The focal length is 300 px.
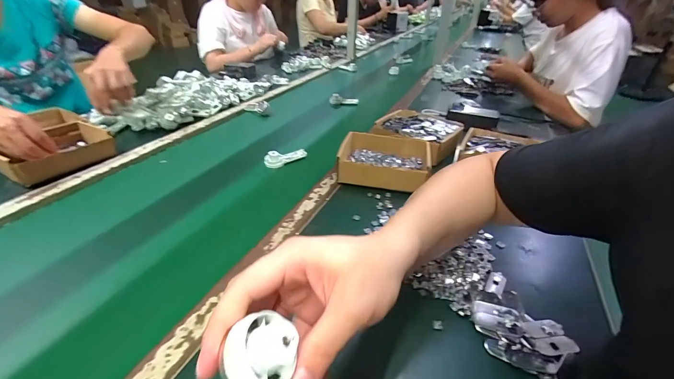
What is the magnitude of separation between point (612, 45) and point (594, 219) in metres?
0.881

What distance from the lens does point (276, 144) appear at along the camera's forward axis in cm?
76.8

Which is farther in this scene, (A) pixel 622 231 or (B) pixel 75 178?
(B) pixel 75 178

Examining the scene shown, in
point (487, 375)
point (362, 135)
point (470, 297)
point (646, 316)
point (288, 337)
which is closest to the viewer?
point (288, 337)

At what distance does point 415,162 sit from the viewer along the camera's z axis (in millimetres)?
625

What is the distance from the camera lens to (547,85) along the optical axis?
996mm

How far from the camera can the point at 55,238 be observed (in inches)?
20.69

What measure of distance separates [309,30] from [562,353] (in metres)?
2.375

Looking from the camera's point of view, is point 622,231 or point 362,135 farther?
point 362,135

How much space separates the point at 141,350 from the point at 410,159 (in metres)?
0.536

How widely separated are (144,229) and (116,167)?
8.83 inches

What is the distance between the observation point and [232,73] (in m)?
1.179

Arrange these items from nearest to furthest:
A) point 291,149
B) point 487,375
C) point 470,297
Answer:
point 487,375, point 470,297, point 291,149

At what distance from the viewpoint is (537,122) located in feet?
2.889

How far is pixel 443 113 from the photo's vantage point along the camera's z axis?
841 mm

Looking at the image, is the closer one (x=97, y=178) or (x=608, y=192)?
(x=608, y=192)

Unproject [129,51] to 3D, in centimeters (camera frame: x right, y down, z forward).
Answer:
(-58.3, -38.8, 83.6)

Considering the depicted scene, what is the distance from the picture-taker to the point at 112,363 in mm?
328

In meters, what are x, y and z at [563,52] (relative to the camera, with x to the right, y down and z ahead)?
(0.741, -0.450, 0.974)

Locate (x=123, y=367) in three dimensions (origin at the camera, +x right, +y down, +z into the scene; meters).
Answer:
(-0.238, 0.198, 0.331)

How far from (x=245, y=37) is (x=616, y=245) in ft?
4.990

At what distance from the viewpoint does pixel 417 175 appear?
51.3 cm

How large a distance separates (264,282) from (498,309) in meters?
0.293
